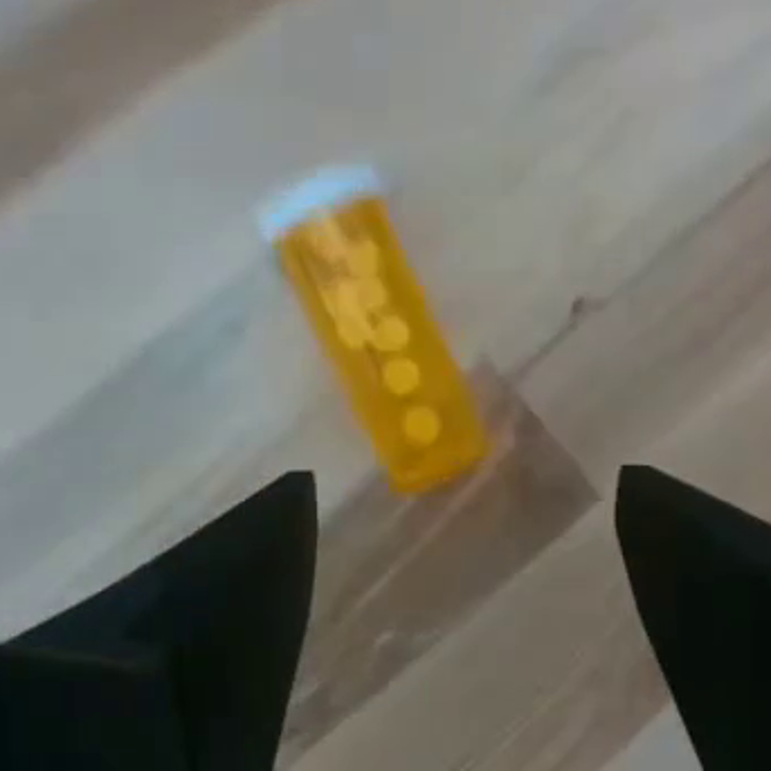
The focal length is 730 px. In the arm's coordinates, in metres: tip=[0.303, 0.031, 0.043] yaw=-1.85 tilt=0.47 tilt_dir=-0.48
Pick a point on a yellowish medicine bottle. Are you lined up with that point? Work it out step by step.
Yellowish medicine bottle: pixel (327, 223)
Spot straight below the gripper: (422, 487)
Gap right in the picture ≈ -0.021 m
Gap up in the picture ≈ 0.058 m
Picture right, in the arm's axes = (cos(yaw), sin(yaw)) = (cos(-1.85), sin(-1.85)) = (-0.276, -0.961)
Picture up, in the arm's axes = (-sin(yaw), cos(yaw)) = (0.961, -0.276)
Move = gap right · picture right + gap up · picture up = -0.021 · (-0.276, -0.961) + 0.058 · (0.961, -0.276) = (0.062, 0.004) m
New position = tip + move = (0.303, 0.031) + (0.062, 0.004) = (0.365, 0.035) m
Distance to move = √(0.062² + 0.004²) = 0.062 m
Lined up (within 0.02 m)? 0.062 ≥ 0.02, so no
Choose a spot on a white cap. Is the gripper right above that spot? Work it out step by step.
White cap: pixel (347, 183)
Spot straight below the gripper: (422, 487)
Gap right in the picture ≈ -0.016 m
Gap up in the picture ≈ 0.068 m
Picture right, in the arm's axes = (cos(yaw), sin(yaw)) = (cos(-1.85), sin(-1.85)) = (-0.276, -0.961)
Picture up, in the arm's axes = (-sin(yaw), cos(yaw)) = (0.961, -0.276)
Move = gap right · picture right + gap up · picture up = -0.016 · (-0.276, -0.961) + 0.068 · (0.961, -0.276) = (0.070, -0.003) m
New position = tip + move = (0.303, 0.031) + (0.070, -0.003) = (0.373, 0.028) m
Distance to move = √(0.070² + (-0.003)²) = 0.070 m
Lined up (within 0.02 m)? 0.070 ≥ 0.02, so no
